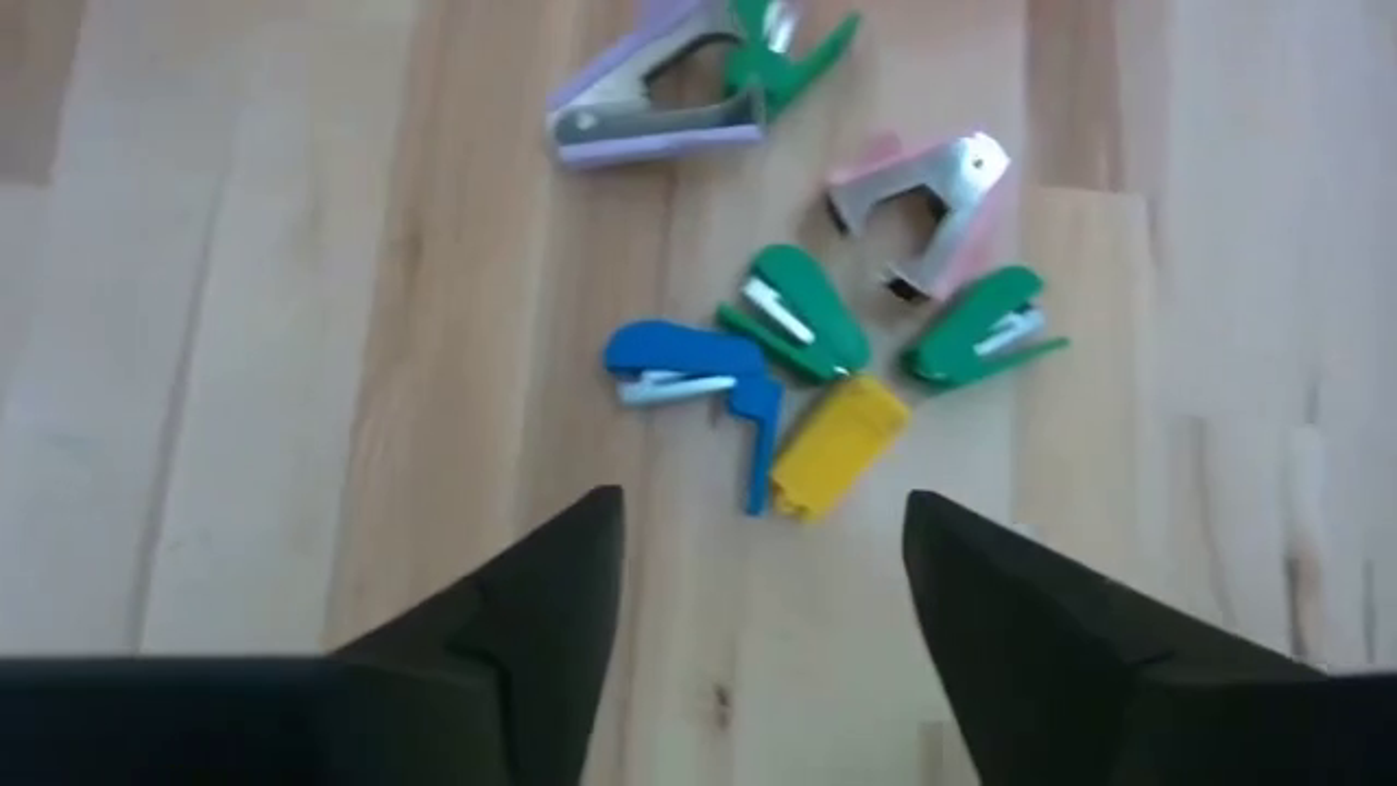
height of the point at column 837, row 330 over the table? Approx. 0.6 in.
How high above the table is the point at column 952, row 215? Approx. 0.6 in.
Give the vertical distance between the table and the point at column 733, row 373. Approx. 0.6 in.
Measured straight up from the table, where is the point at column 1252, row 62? Approx. 0.0 in.
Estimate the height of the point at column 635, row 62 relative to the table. Approx. 0.6 in.
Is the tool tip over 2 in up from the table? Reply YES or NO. YES.
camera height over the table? Approx. 7.4 in.
